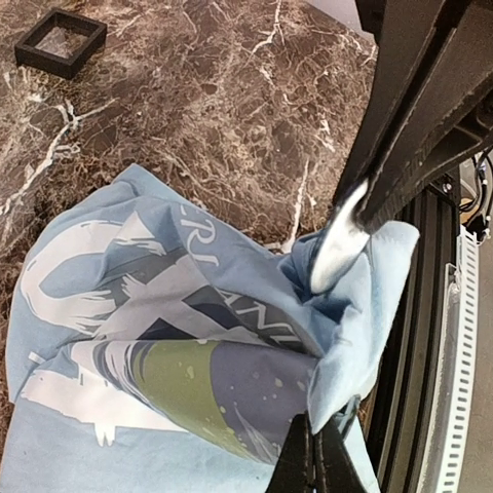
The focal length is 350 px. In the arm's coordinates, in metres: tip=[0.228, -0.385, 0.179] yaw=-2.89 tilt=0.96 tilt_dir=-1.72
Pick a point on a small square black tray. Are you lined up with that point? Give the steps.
Small square black tray: at (28, 55)
Spot straight below the gripper: (194, 408)
Offset right in the image ≈ -0.202 m
Offset up in the image ≈ 0.258 m
Image right, in the arm's axes = (cos(yaw), sin(yaw)) = (cos(-2.89), sin(-2.89)) = (-0.969, -0.249)
Image up, in the arm's axes = (-sin(yaw), cos(yaw)) = (0.249, -0.969)
Move = offset right × image right + offset up × image up = -0.202 × (-0.969, -0.249) + 0.258 × (0.249, -0.969) = (0.260, -0.200) m
New position = tip + move = (0.228, -0.385) + (0.260, -0.200) = (0.488, -0.585) m
Length of the move = √(0.260² + (-0.200)²) = 0.328 m
Lined up (within 0.02 m)? 0.328 ≥ 0.02, so no
